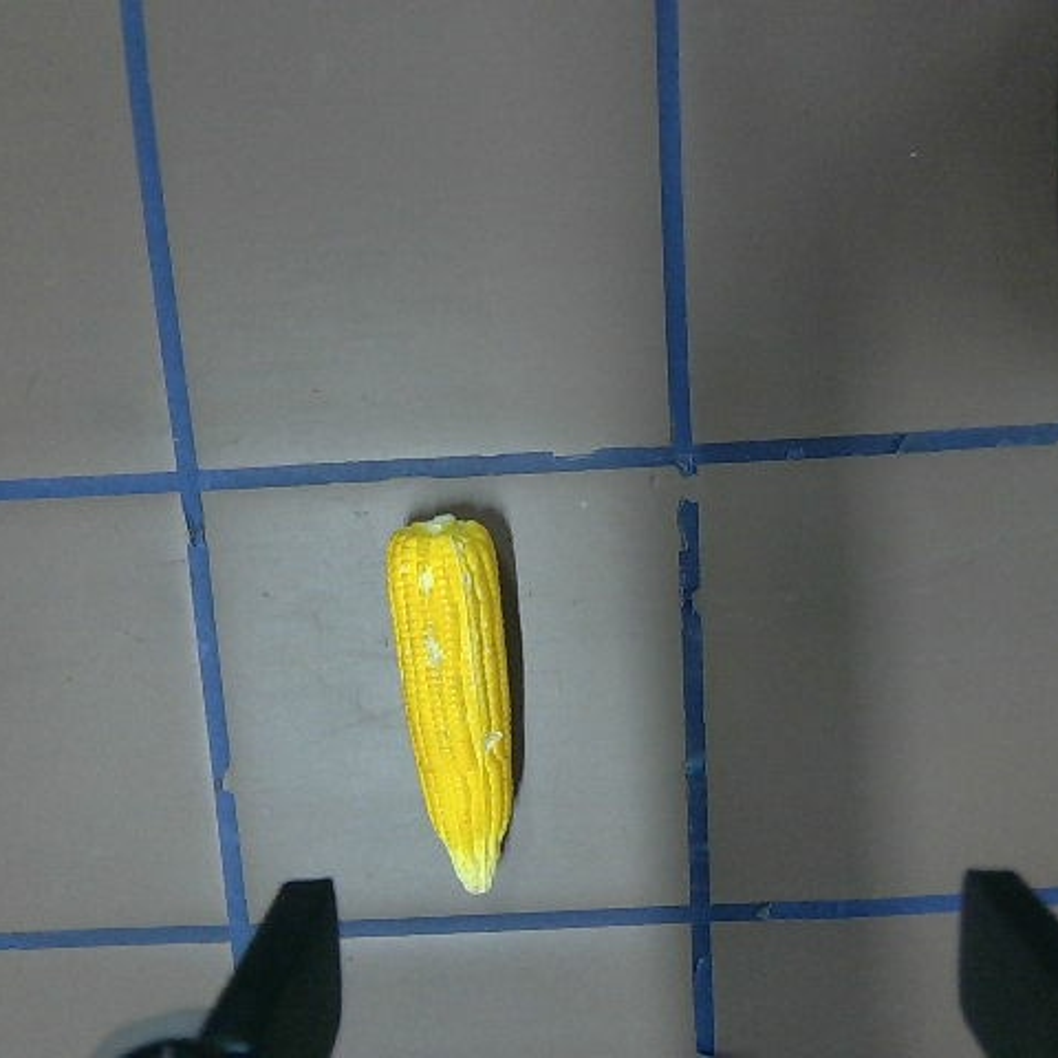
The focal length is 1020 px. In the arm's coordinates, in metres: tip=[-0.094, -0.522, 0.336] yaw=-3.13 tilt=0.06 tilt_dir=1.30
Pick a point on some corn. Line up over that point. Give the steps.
Corn: pixel (446, 596)
Spot straight below the gripper: (599, 535)
Error right in the picture ≈ -0.069 m
Error up in the picture ≈ -0.018 m
Picture right, in the arm's axes = (cos(yaw), sin(yaw)) = (cos(-3.13), sin(-3.13)) = (-1.000, -0.012)
Picture up, in the arm's axes = (-sin(yaw), cos(yaw)) = (0.012, -1.000)
Move = error right · picture right + error up · picture up = -0.069 · (-1.000, -0.012) + (-0.018) · (0.012, -1.000) = (0.069, 0.019) m
Target = tip + move = (-0.094, -0.522) + (0.069, 0.019) = (-0.025, -0.503) m
Distance to move = √(0.069² + 0.019²) = 0.072 m
Lined up to begin with (within 0.02 m)? 0.072 ≥ 0.02, so no
